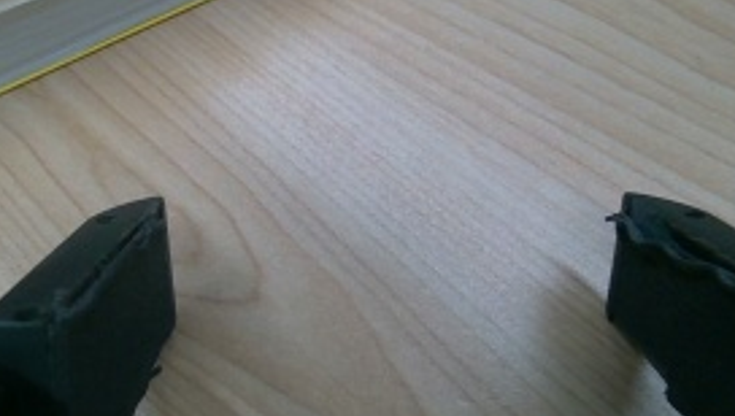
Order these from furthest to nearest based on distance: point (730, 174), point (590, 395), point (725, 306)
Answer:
point (730, 174) → point (590, 395) → point (725, 306)

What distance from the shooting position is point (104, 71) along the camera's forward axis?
0.415 feet

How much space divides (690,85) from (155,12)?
122mm

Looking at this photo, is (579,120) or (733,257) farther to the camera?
(579,120)

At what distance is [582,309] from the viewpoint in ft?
0.350

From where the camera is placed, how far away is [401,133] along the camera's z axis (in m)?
0.122

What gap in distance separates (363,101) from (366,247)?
34 mm

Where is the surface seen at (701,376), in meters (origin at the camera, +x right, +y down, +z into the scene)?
(0.041, 0.021, 0.074)

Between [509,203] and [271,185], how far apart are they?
0.047m

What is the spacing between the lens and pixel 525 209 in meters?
0.115

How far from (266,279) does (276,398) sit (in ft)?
0.069

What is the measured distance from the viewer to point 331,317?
0.341 ft

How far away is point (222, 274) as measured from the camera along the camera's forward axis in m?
0.107

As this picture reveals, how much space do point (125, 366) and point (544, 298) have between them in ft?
0.234

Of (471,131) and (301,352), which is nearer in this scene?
(301,352)

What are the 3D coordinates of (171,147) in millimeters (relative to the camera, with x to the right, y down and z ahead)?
(-40, -13, 118)

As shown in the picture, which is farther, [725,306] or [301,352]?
[301,352]

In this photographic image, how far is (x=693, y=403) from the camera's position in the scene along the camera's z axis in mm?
76

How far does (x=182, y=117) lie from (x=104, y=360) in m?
0.067

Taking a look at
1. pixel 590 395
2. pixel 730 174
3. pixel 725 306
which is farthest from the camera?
pixel 730 174

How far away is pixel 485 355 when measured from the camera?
0.335ft

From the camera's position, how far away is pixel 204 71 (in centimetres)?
12.8

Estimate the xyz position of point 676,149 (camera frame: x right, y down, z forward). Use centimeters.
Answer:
(6.4, -1.2, 12.3)
